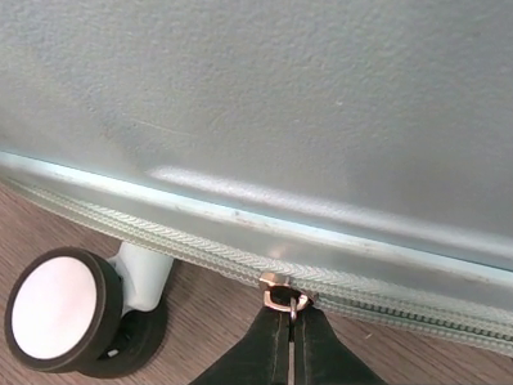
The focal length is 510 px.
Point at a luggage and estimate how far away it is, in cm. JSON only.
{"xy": [448, 131], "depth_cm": 6.7}
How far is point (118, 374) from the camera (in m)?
0.245
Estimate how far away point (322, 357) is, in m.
0.096
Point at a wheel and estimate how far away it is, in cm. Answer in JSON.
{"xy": [64, 307], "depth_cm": 21.5}
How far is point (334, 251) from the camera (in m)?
0.109
